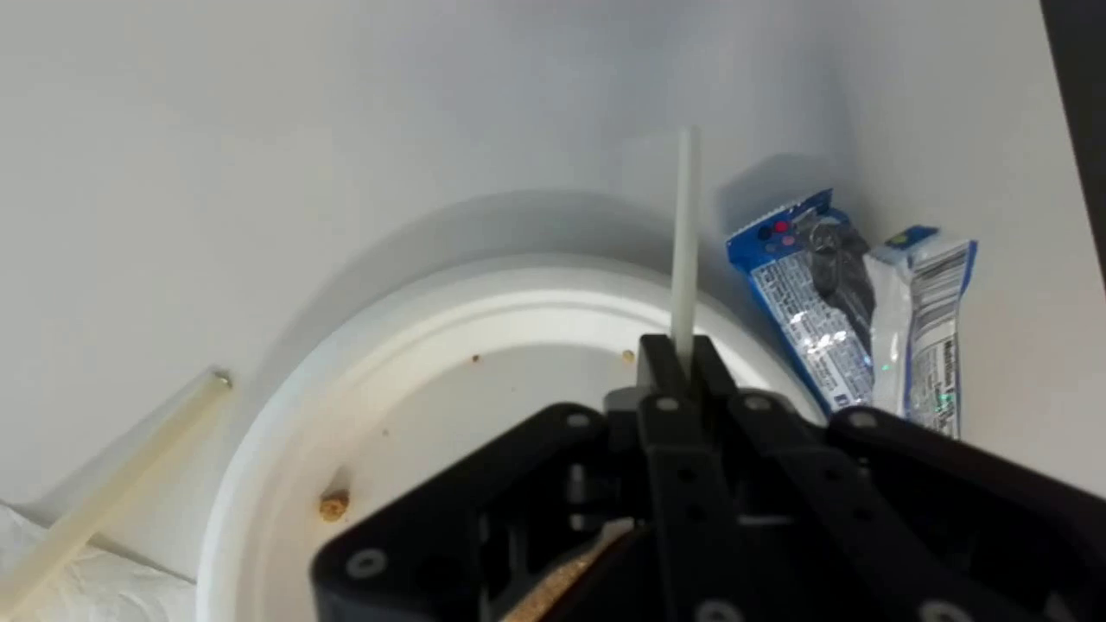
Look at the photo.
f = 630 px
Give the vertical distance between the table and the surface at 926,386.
1.7 inches
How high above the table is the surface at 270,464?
0.8 inches
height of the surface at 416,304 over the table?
0.7 inches
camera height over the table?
8.8 inches
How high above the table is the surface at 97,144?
0.0 inches
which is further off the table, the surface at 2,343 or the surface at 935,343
The surface at 935,343
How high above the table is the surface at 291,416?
0.7 inches
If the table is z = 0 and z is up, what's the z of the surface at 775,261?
0.6 inches
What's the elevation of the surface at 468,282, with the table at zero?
0.7 inches
